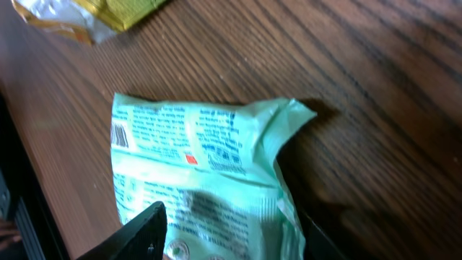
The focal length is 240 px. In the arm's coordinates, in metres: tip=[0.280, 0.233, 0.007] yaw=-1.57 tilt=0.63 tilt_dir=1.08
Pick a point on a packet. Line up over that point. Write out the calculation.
Packet: pixel (195, 150)
Spot straight below the gripper: (228, 214)
Offset right in the picture ~ -0.016 m
Offset up in the picture ~ 0.025 m
Picture right, in the arm's axes = (cos(yaw), sin(yaw)) = (cos(-1.57), sin(-1.57)) = (0.001, -1.000)
Picture up, in the arm's axes = (-sin(yaw), cos(yaw)) = (1.000, 0.001)
Move = offset right * picture right + offset up * picture up = -0.016 * (0.001, -1.000) + 0.025 * (1.000, 0.001) = (0.025, 0.016) m
Target = tip + move = (0.280, 0.233) + (0.025, 0.016) = (0.305, 0.249) m
Distance to move = sqrt(0.025**2 + 0.016**2) = 0.030 m
Lined up before the move (within 0.02 m)? 0.030 >= 0.02, so no
